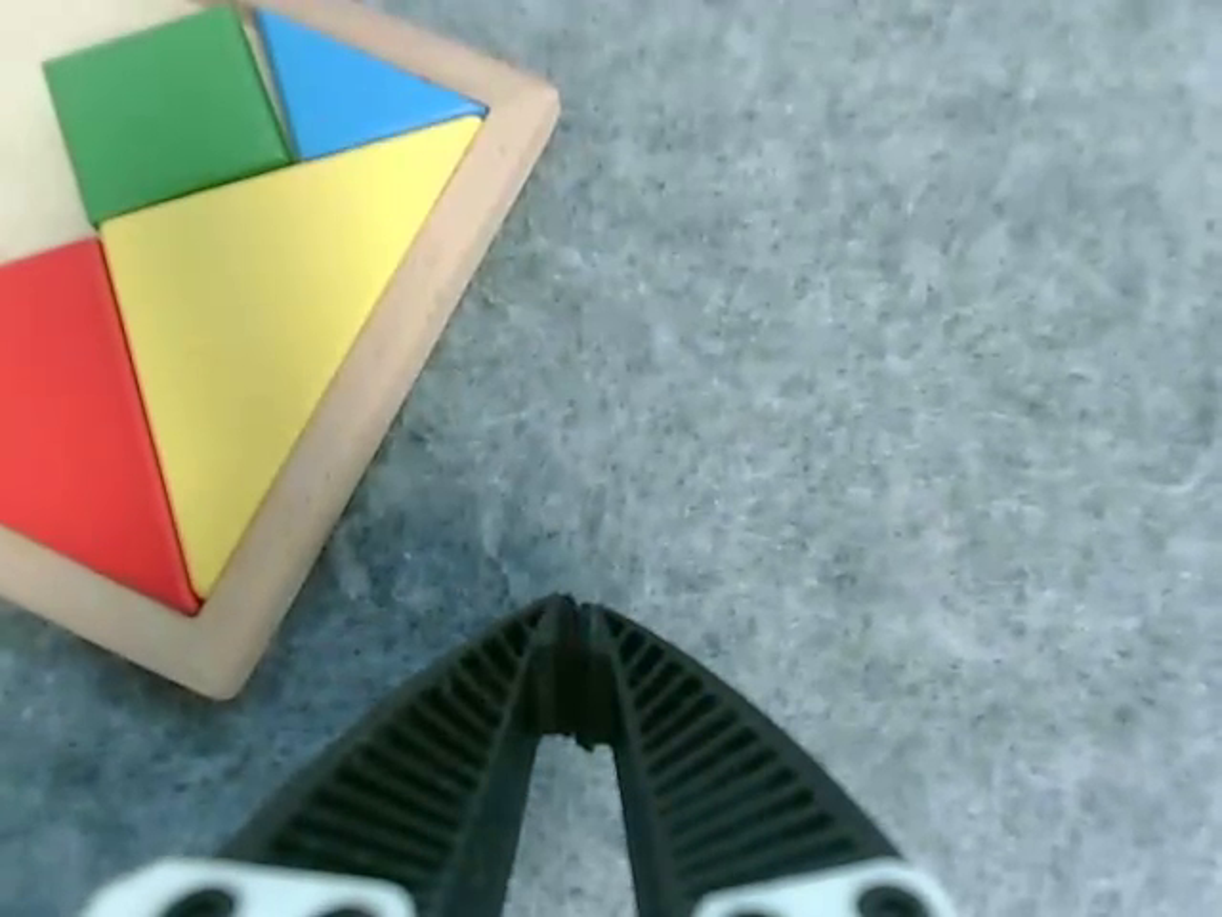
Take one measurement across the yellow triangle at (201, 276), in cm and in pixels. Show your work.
Real size ≈ 4.7 cm
Edges: (109, 223), (342, 358)
Size in pixels = √((342 - 109)² + (358 - 223)²) = 269 px
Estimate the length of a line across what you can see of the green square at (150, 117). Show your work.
Real size ≈ 3.5 cm
Edges: (67, 144), (262, 82)
Size in pixels = √((262 - 67)² + (144 - 82)²) = 205 px
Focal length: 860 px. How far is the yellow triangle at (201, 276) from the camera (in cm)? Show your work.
Depth = focal length · real size / size in pixels = 860 · 4.7 / 269 = 15.0 cm
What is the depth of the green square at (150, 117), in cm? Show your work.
Depth = focal length · real size / size in pixels = 860 · 3.5 / 205 = 14.7 cm
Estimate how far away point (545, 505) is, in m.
0.147
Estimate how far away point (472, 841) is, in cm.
8.5
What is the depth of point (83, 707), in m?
0.135
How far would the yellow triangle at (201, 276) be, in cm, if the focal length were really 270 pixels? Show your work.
Depth = focal length · real size / size in pixels = 270 · 4.7 / 269 = 4.7 cm
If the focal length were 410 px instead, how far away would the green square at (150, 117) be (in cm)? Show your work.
Depth = focal length · real size / size in pixels = 410 · 3.5 / 205 = 7.0 cm
